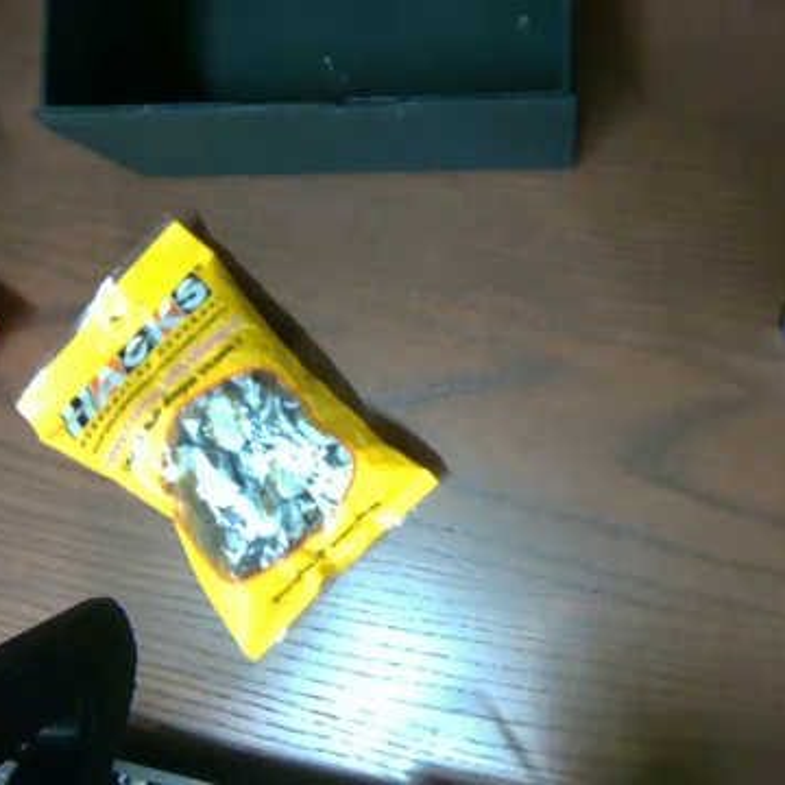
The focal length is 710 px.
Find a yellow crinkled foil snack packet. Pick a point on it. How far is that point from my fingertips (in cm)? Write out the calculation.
Where the fingertips would meet: at (467, 648), depth ≈ 9.5 cm
Yellow crinkled foil snack packet: at (173, 400), depth ≈ 29.8 cm
Forward = object depth − fingertip depth = 29.8 − 9.5 = 20.3 cm
Right of the fingertips ≈ -12.5 cm
Down from the fingertips ≈ -3.0 cm
Distance = √(forward² + right² + down²) = √(20.3² + (-12.5)² + (-3.0)²) = 24.0 cm
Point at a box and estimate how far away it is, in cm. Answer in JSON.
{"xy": [197, 86], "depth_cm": 32.7}
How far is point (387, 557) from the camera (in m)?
0.319
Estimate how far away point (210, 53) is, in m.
0.327
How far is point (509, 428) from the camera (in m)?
0.313
